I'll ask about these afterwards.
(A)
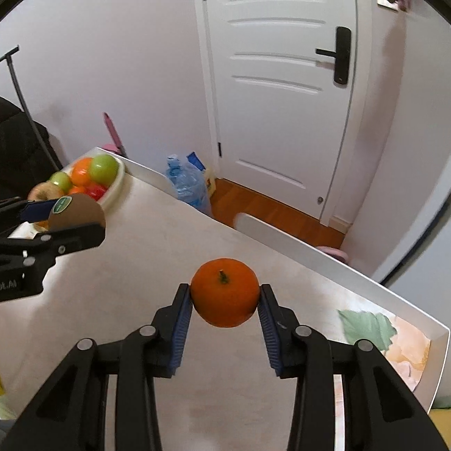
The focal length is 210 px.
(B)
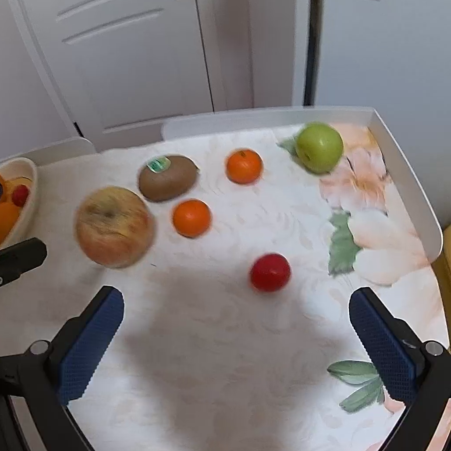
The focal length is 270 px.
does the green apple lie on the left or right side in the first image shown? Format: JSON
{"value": "left"}
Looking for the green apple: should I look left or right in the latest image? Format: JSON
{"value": "right"}
